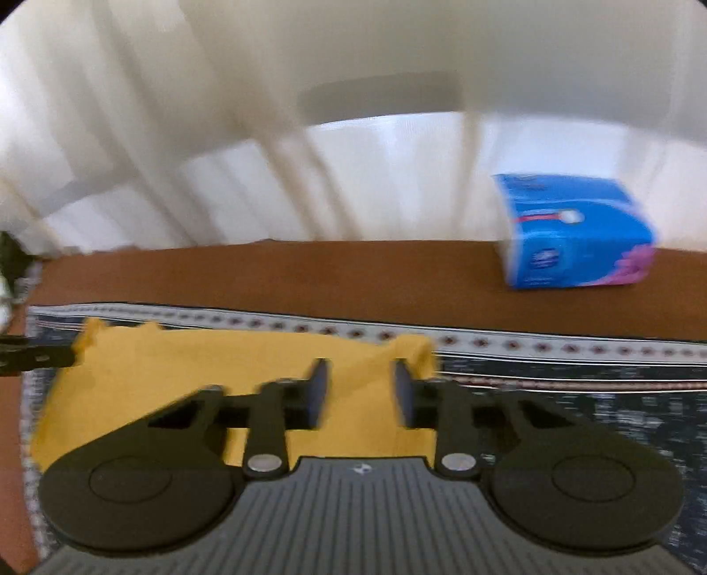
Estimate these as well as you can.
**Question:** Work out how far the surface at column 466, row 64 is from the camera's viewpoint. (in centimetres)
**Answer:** 21.2 cm

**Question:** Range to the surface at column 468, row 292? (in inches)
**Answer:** 9.1 in

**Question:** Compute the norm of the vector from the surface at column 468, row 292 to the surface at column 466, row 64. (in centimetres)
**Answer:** 18.4 cm

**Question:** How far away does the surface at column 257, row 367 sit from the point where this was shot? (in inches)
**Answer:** 7.5 in

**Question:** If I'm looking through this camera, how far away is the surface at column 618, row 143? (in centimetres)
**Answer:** 21.6 cm

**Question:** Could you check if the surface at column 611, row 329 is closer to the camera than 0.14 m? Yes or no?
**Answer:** No

